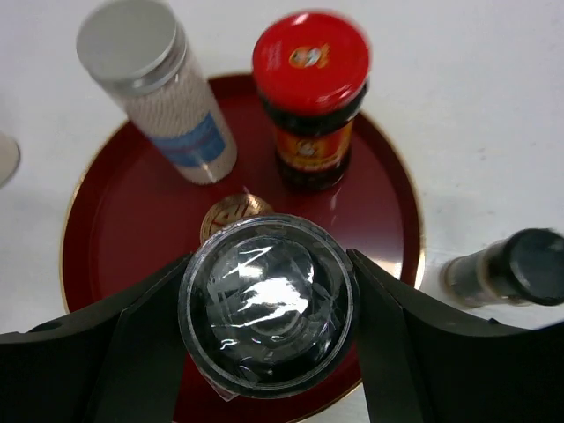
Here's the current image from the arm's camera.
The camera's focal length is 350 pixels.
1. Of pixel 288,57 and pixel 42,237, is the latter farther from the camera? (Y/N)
Y
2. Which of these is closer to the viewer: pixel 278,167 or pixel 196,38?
pixel 278,167
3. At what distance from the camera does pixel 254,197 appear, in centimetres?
around 31.3 cm
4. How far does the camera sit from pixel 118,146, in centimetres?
around 32.7 cm
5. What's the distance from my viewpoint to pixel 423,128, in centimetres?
around 32.2 cm
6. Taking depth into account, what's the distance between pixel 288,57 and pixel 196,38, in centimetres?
around 23.5 cm
